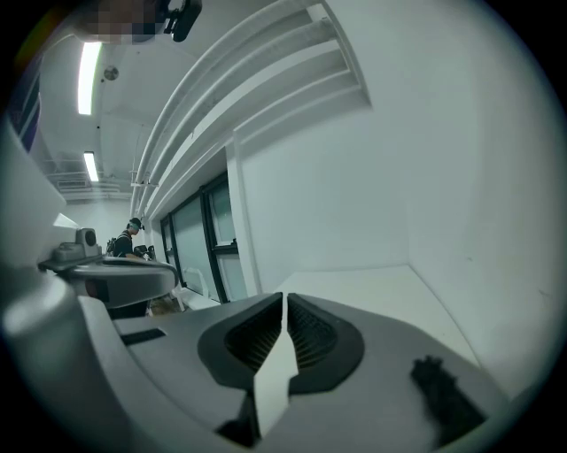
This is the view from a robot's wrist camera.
Operator: how far away is the surface at (201, 295) from the surface at (206, 156)
Robot: Roughly 206.5 centimeters
Operator: how far apart the surface at (284, 234) and the surface at (221, 294)
Robot: Roughly 136.4 centimeters
Operator: is the surface at (388, 312) nearer to camera compared to the surface at (221, 294)
Robot: Yes
Operator: Can you tell how far the surface at (284, 234) is from the camera?
Robot: Roughly 77.4 centimeters
Operator: Is it the case that the surface at (201, 295) is closer to the camera than the surface at (229, 164)?
Robot: No
Operator: From this vantage point, how far off is the surface at (206, 156)?
Robot: Roughly 104.9 centimeters
